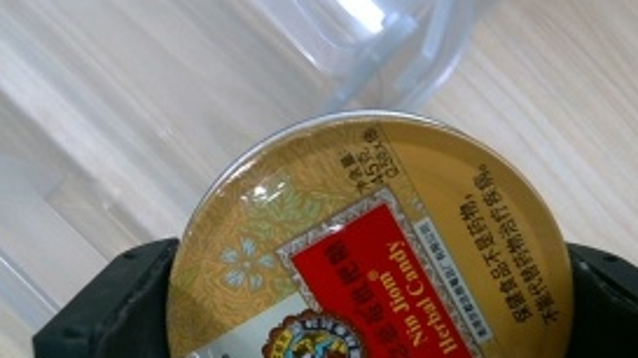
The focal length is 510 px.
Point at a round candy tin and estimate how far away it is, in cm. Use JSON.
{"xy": [370, 288], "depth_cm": 7.3}
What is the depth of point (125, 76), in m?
0.26
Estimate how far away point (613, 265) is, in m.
0.08
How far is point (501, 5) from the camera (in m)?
0.28
